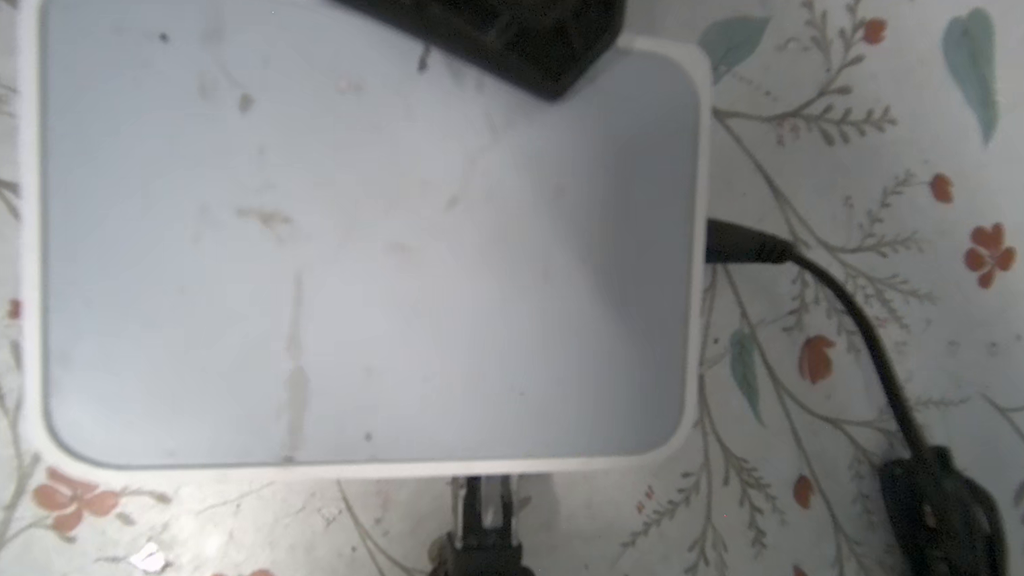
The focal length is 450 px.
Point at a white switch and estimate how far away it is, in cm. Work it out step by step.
Location: (365, 221)
Endpoints: (20, 213), (706, 219)
Span in the image = √((706 − 20)² + (219 − 213)²) = 686 px
Actual span ≈ 10.9 cm
Depth = focal length × actual span ÷ span in the image = 450 × 10.9 ÷ 686 = 7.2 cm
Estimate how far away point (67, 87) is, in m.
0.07
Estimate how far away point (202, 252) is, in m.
0.07
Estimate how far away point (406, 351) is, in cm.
7.5
